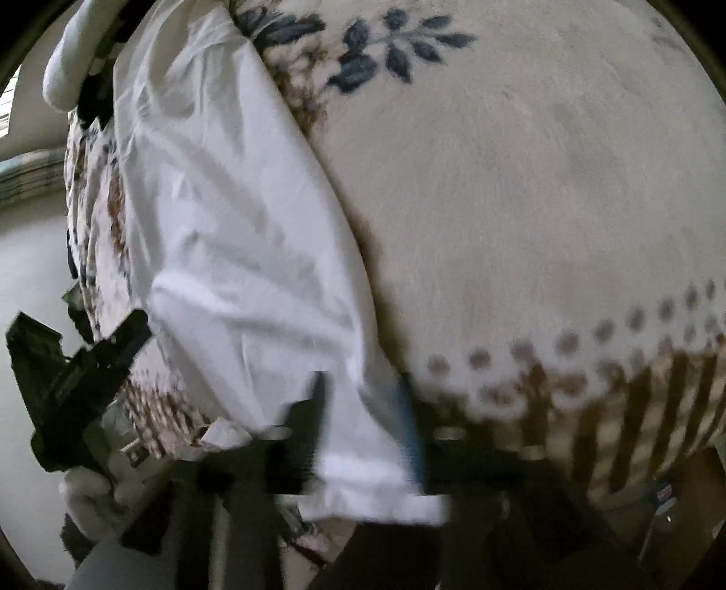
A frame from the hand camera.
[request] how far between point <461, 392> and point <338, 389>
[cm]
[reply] Around 6.8 cm, point to point.
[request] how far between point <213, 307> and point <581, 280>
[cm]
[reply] Around 21.1 cm, point to point.
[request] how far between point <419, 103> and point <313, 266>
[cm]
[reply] Around 9.0 cm, point to point.
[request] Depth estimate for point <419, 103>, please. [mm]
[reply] I'd estimate 94 mm.
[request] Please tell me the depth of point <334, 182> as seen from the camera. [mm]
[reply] Around 122 mm.
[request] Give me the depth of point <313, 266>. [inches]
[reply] Its depth is about 5.2 in.
